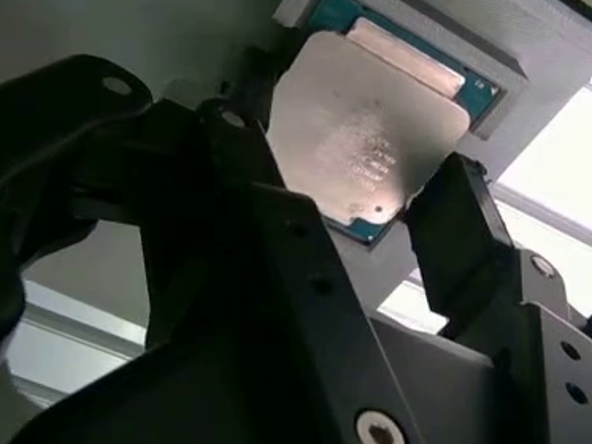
Operator: Range to the surface at (x=62, y=0)?
Robot: Estimated at 0.142 metres.
Operator: Check whether the distance from the camera to the surface at (x=372, y=202) is below 0.2 metres.
Robot: Yep.
Operator: How far from the camera would you say the surface at (x=407, y=127) is?
Robot: Looks like 0.142 metres.
Operator: how far away is the surface at (x=137, y=303) from the camera in this shot
Robot: 0.203 metres from the camera.
Operator: In terms of distance to the camera, which is greater: the surface at (x=48, y=175) or the surface at (x=108, y=3)?
Robot: The surface at (x=108, y=3) is further away.
